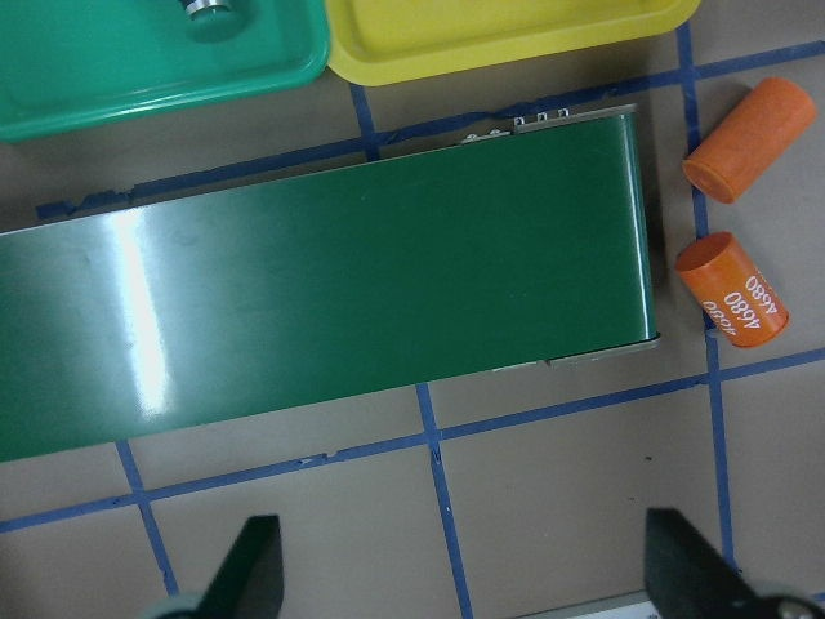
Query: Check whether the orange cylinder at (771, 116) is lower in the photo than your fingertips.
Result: no
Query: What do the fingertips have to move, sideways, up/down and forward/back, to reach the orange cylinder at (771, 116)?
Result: 23.0 cm right, 16.1 cm up, 26.7 cm forward
